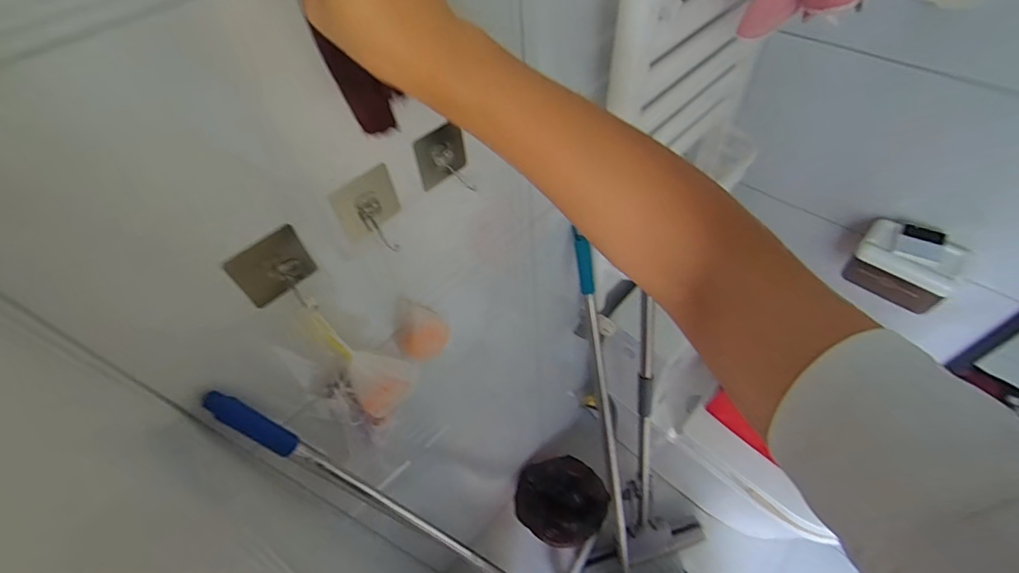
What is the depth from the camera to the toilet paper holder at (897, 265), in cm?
103.8
